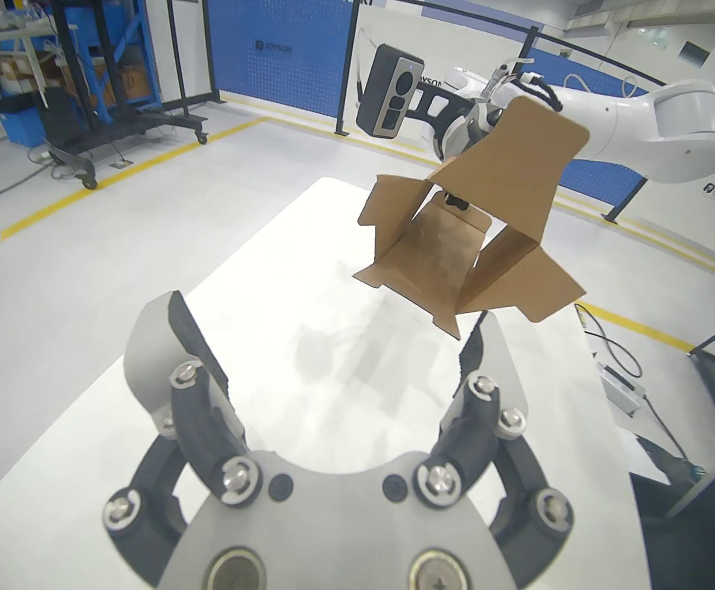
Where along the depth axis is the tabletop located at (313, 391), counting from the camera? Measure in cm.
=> 28.9 cm
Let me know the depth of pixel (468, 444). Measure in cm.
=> 6.7 cm
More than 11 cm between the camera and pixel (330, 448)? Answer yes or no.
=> Yes
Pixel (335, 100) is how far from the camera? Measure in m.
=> 2.645 m
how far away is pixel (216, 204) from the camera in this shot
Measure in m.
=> 1.585 m
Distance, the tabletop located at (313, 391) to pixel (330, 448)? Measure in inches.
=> 2.4 in
